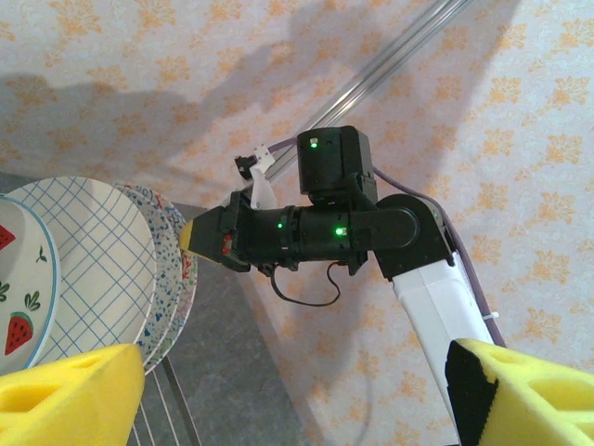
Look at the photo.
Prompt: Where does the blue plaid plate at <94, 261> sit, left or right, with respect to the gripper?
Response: left

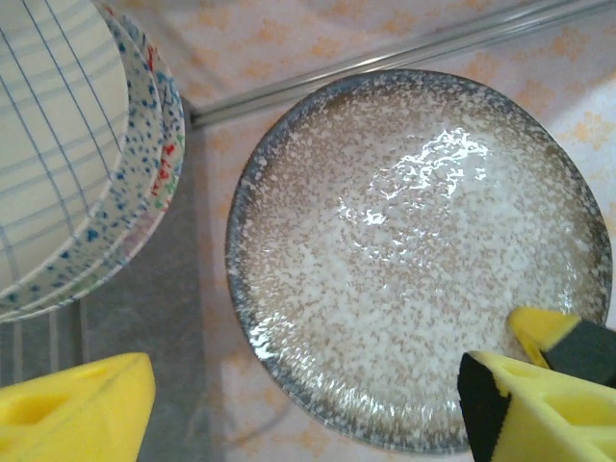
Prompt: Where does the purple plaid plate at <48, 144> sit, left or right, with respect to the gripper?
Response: left

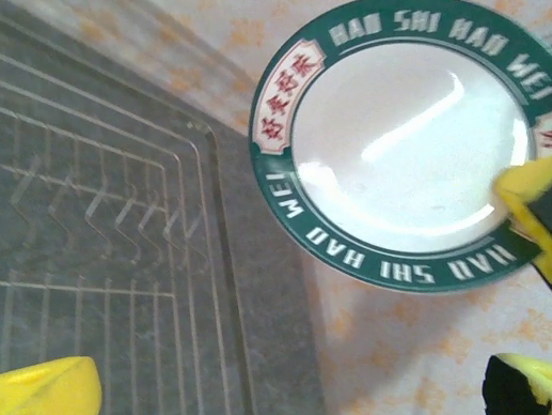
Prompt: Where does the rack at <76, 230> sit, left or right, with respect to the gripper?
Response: left

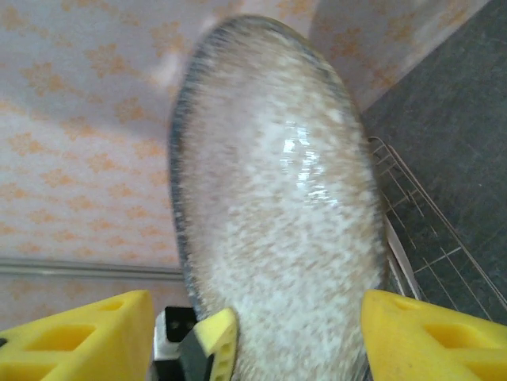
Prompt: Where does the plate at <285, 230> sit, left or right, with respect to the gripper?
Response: right

